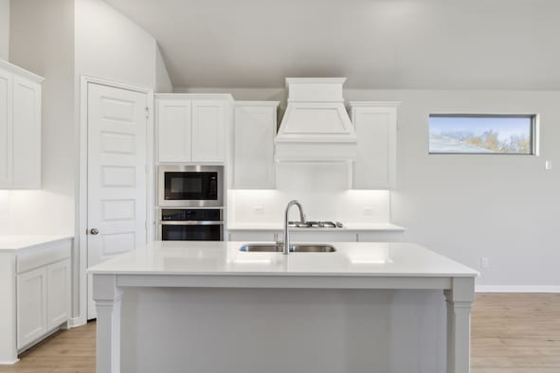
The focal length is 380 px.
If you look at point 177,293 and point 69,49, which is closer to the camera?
point 177,293

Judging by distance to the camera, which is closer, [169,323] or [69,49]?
[169,323]

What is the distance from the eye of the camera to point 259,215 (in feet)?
15.9

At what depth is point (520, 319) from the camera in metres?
3.85

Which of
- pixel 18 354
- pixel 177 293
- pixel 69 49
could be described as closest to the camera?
pixel 177 293

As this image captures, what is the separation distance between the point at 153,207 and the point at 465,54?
3890mm

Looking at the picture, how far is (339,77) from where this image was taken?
4638 mm

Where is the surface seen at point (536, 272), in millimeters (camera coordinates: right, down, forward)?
(3262, 1089, 4880)

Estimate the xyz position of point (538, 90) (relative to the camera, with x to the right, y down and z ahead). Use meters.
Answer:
(3.28, -1.22, 4.87)

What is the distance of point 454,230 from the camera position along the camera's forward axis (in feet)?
16.0

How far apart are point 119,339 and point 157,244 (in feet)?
2.63

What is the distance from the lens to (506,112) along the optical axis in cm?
491

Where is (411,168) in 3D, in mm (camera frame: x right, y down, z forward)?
(1676, -235, 4888)

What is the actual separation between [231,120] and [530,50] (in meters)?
3.48

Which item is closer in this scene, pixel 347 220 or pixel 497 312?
pixel 497 312

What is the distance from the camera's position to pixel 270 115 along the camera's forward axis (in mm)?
4515

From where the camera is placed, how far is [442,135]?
4985mm

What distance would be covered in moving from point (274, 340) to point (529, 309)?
3.35 metres

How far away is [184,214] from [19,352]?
1.81 metres

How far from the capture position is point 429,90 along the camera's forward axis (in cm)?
488

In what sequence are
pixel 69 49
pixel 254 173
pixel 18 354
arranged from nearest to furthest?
pixel 18 354 < pixel 69 49 < pixel 254 173

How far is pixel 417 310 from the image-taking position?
7.52ft

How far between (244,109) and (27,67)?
2.16 m
